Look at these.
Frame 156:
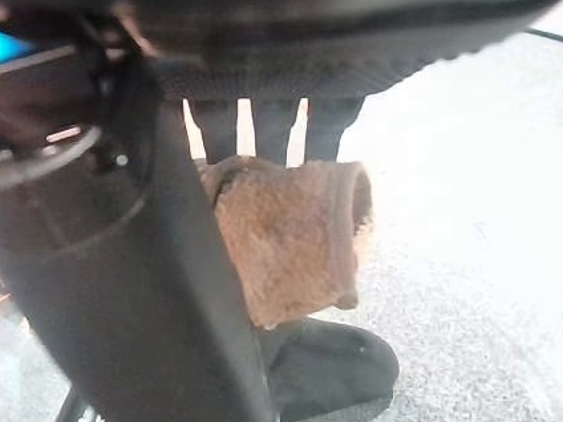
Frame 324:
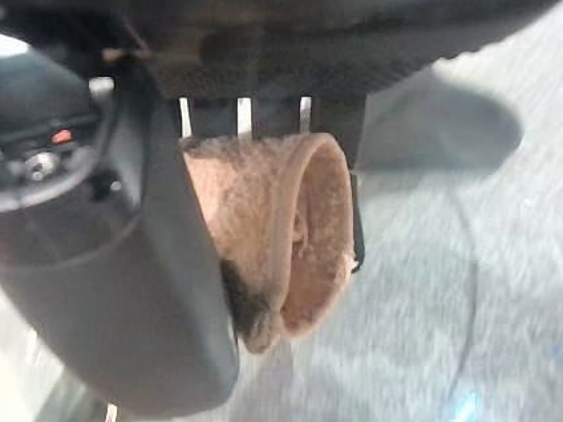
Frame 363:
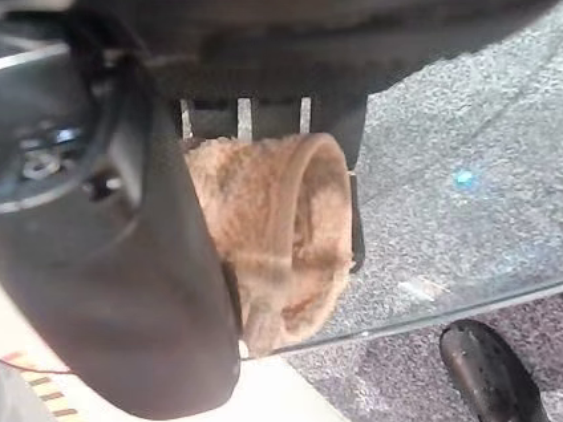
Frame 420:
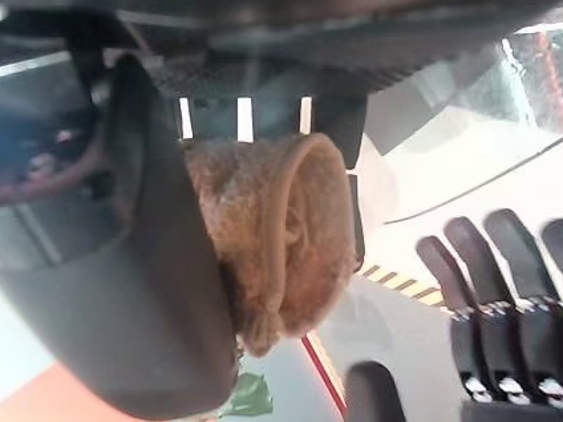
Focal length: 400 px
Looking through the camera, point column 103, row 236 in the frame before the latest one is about 5.4 cm away.
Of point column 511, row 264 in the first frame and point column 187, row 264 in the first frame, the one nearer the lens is point column 187, row 264 in the first frame.
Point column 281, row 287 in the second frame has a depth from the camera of 8.8 cm.
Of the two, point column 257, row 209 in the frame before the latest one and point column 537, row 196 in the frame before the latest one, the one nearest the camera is point column 257, row 209 in the frame before the latest one.
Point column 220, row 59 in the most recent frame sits 6.1 cm from the camera.
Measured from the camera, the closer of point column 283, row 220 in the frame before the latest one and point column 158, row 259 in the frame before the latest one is point column 158, row 259 in the frame before the latest one.
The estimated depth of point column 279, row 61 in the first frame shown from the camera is 6.2 cm.
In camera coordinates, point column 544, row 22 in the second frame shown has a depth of 52.9 cm.
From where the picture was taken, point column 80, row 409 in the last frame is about 139.0 cm away.
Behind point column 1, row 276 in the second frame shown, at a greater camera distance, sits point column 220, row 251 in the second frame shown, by 3.2 cm.
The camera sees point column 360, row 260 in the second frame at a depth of 12.9 cm.
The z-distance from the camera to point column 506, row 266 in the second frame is 46.4 cm.
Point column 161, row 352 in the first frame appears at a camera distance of 7.2 cm.
